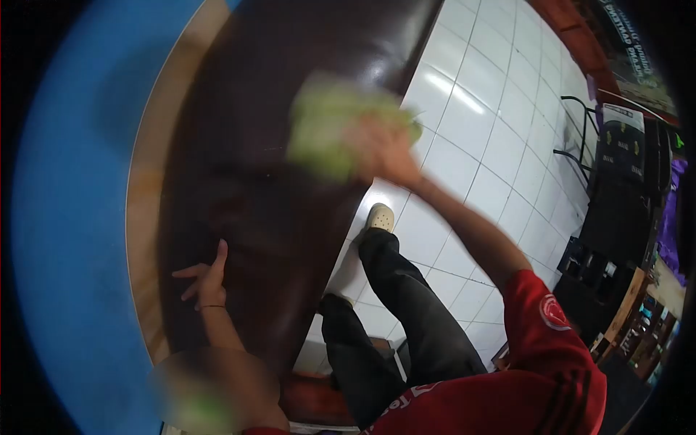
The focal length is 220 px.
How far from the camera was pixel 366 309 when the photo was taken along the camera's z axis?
3.671 feet

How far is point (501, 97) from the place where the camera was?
0.88m

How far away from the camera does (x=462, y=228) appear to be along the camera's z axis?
12.60 inches

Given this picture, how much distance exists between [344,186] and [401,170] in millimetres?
102

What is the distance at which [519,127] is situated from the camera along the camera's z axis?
929 millimetres

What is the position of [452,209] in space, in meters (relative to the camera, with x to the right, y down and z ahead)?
(0.155, -0.022, 0.325)

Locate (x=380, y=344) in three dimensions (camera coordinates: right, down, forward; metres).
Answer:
(0.154, 0.676, 1.108)

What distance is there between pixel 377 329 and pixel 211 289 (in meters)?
1.06

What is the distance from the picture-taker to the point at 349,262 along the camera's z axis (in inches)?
40.16

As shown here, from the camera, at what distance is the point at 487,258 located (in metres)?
0.28

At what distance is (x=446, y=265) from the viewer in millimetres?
1123

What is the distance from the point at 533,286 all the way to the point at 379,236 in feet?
2.33

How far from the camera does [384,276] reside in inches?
30.83

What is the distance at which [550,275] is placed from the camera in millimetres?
1389

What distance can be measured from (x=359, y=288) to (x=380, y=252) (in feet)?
0.99

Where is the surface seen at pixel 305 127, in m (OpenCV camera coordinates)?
(-0.068, -0.136, 0.292)
